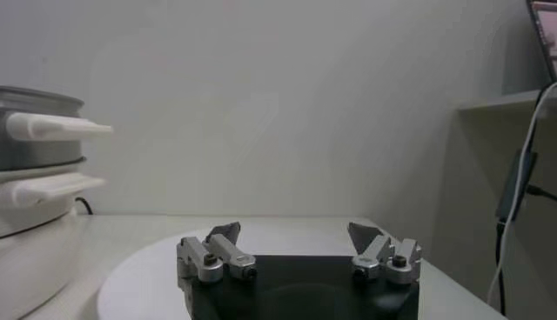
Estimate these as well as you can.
[request] Estimate the camera's range to the point at (172, 270).
[reply] That's 14.4 inches.
[request] Could you estimate how much farther the point at (488, 250) is from the camera than the point at (314, 13)?
[reply] The point at (488, 250) is 4.5 inches farther back.
[request] In this picture, how far from the camera is the point at (17, 165)?
[reply] Roughly 9.9 inches.
[request] How far are the point at (17, 165) and the point at (326, 102) from each other?
[reply] I get 21.5 inches.
[request] What distance separates the point at (469, 124) from the camera?
[reply] Approximately 27.7 inches.
[request] how far is it the point at (262, 224) to the point at (488, 250)
[reply] approx 24.2 inches
[request] From this vantage point, how far off is the point at (262, 224)?
[reply] I'd estimate 23.7 inches.
[request] Estimate the distance between the camera and the point at (326, 102).
[reply] 25.8 inches from the camera.
